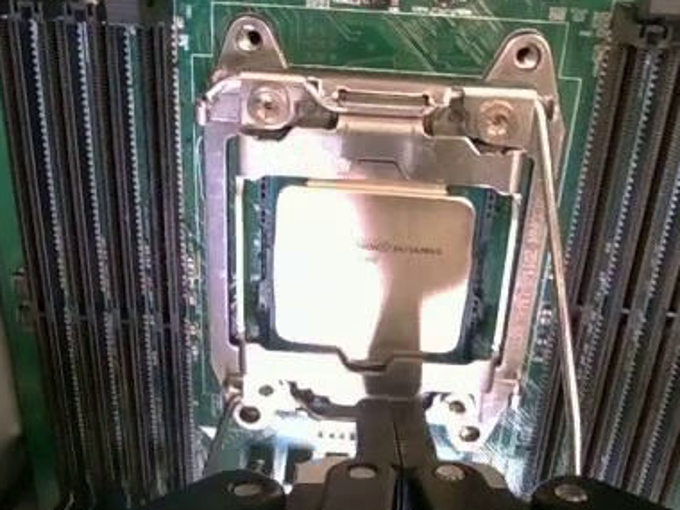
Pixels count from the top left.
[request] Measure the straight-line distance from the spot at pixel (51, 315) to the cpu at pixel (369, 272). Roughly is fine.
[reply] They're about 3 in apart.
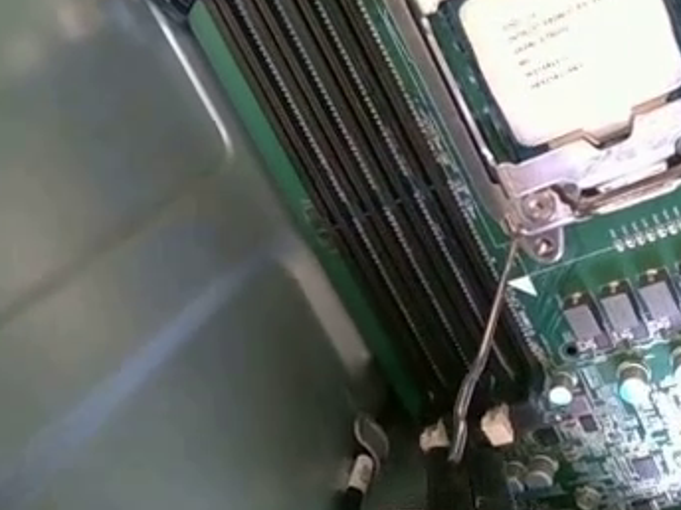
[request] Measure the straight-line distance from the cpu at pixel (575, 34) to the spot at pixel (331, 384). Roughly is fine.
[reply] They're about 5 in apart.
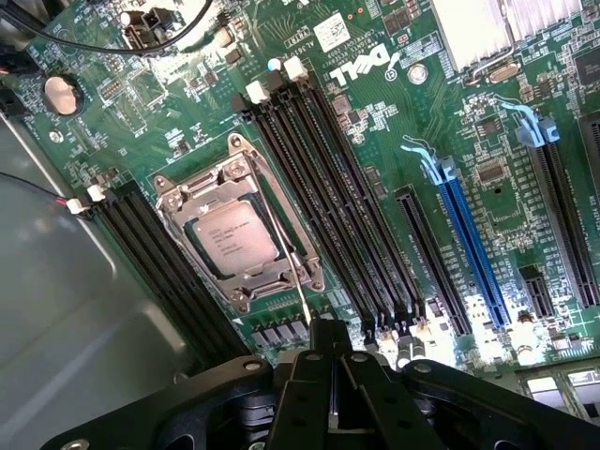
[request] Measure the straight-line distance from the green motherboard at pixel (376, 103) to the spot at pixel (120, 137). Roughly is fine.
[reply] They're about 6 in apart.
